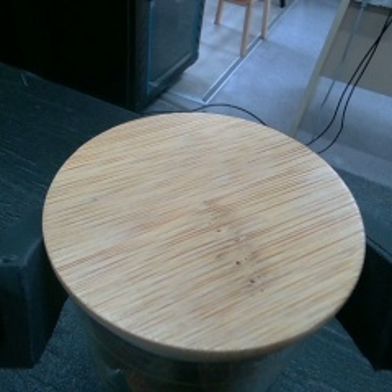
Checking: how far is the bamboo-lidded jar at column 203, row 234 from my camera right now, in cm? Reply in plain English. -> Looks like 7.1 cm.
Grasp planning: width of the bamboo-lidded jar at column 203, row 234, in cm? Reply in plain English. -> Close to 6.4 cm.
